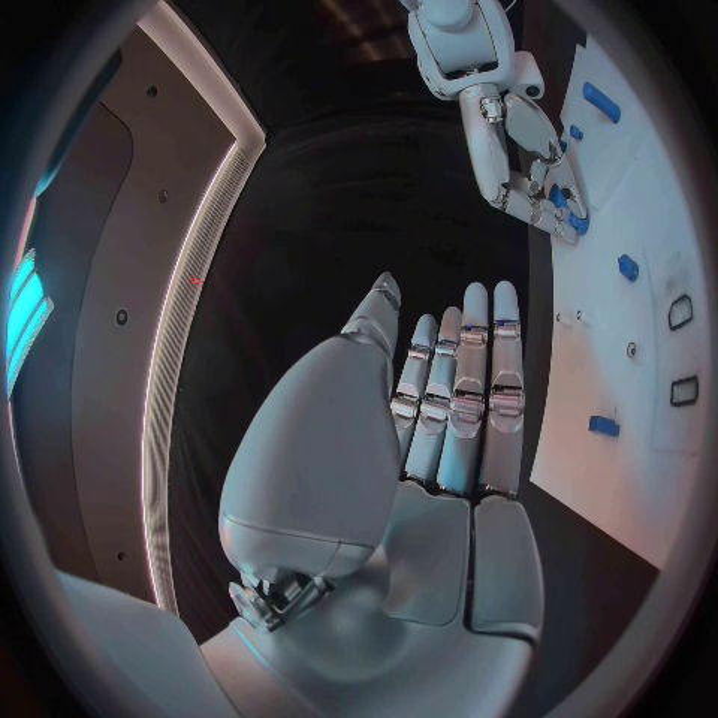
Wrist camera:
Prompt: Quick one: depth of the surface at (449, 166) (cm)? Number only.
Response: 60.7

Prompt: how far away is the surface at (398, 147) from the surface at (364, 184)
(in cm) Number only.
Response: 23.5

Prompt: In this image, is the surface at (341, 150) over 200 cm away from the camera? Yes or no?
Response: No.

Prompt: How far into the scene is the surface at (353, 284), counting from the camera (cm)? Number only.
Response: 64.8

